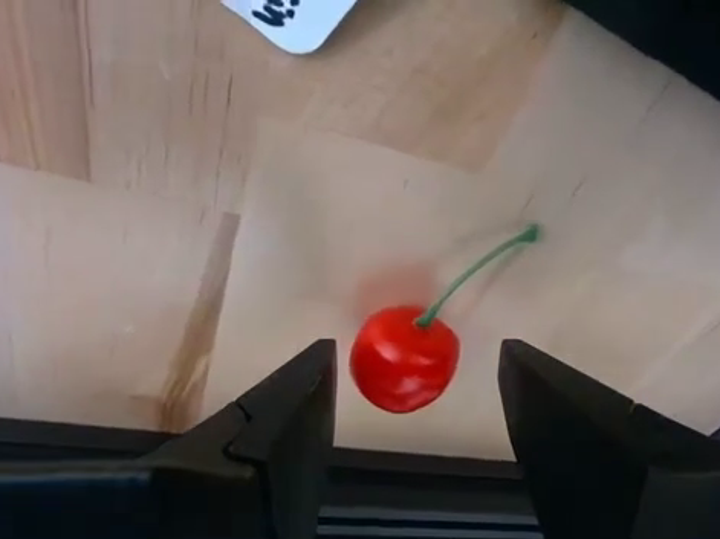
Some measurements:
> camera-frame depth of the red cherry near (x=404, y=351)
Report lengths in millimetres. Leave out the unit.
112
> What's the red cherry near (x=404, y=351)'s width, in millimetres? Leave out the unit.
24
